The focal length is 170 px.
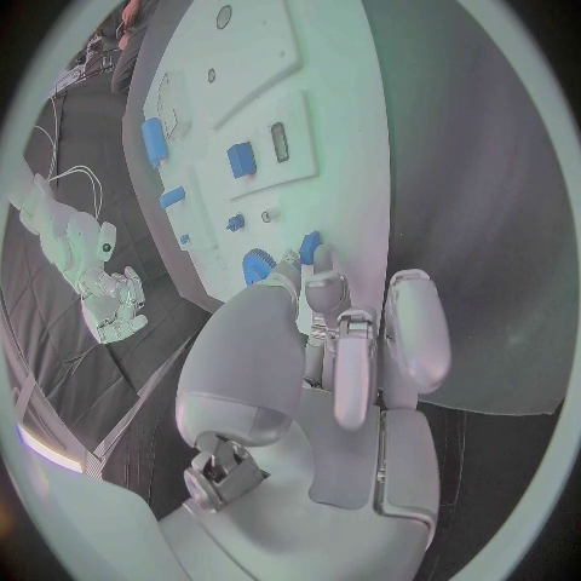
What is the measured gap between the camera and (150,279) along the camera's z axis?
856 mm

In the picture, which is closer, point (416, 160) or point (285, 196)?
point (416, 160)

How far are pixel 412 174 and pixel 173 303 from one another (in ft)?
4.641

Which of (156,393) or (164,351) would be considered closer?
(156,393)

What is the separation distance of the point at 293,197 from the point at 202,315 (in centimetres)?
143.9

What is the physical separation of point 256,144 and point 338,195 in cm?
7.8

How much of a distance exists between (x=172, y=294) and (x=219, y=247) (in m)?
1.146

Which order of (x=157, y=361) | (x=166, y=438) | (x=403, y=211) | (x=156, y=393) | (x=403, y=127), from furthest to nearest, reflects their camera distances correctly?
(x=157, y=361), (x=156, y=393), (x=166, y=438), (x=403, y=211), (x=403, y=127)

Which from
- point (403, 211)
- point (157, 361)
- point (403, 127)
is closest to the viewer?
point (403, 127)

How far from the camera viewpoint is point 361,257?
12.9cm

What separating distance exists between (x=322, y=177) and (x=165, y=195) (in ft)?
0.702

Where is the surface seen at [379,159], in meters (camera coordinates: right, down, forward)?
(0.056, -0.070, 0.086)

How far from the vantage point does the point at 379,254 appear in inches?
4.71

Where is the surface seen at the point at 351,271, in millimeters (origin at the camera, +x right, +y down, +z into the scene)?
(51, -15, 141)

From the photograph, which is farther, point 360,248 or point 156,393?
point 156,393

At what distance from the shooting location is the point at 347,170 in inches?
3.95

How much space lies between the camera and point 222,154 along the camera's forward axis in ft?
0.466

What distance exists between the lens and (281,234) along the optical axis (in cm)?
16.3

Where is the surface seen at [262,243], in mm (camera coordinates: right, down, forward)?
(-37, -45, 186)

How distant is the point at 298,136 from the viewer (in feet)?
0.323

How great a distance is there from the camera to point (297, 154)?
0.106 meters

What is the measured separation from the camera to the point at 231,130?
0.402 feet

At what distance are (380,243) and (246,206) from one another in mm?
138
